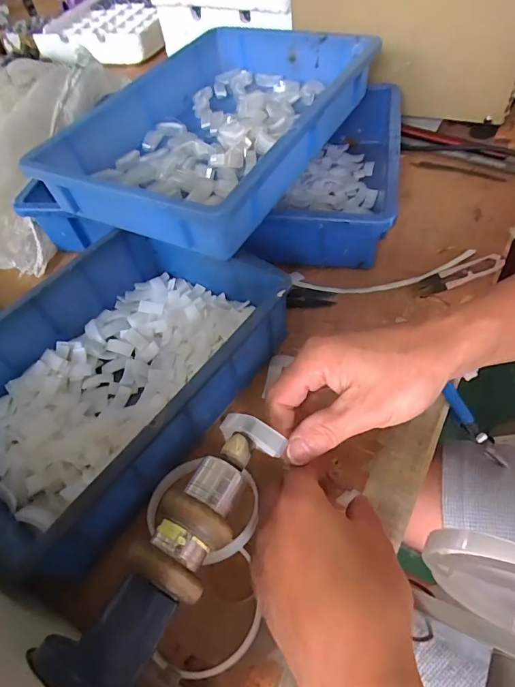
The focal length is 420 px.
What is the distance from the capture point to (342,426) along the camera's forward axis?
0.254m

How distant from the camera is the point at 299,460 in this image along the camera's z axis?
10.29 inches

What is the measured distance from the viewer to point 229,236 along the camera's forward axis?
364 mm

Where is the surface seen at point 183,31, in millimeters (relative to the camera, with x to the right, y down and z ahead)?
(-145, -610, 830)

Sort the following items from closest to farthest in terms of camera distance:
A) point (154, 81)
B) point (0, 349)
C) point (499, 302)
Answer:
point (499, 302), point (0, 349), point (154, 81)

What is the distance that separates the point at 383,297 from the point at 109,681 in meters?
0.384

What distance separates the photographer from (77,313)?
0.437m

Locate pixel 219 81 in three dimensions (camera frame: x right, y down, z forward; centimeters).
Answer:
(-5.4, -37.3, 60.4)

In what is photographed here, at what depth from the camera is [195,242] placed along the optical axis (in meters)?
0.380

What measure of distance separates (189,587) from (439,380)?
0.172 metres

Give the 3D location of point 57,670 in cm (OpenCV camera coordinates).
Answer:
(-8.0, 13.0, 16.9)

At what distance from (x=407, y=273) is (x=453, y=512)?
0.248 meters

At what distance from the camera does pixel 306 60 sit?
55.6 cm

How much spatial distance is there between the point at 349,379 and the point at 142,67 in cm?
98.5

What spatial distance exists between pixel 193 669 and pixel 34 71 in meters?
0.719

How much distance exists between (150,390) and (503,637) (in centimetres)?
29.7

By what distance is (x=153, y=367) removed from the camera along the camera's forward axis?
41.4cm

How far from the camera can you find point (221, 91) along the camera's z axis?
582 mm

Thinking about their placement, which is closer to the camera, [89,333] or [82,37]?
[89,333]

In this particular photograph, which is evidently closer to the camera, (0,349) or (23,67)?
(0,349)

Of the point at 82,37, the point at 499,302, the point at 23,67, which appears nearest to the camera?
the point at 499,302

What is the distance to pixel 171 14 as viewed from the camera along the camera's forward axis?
80.0 centimetres
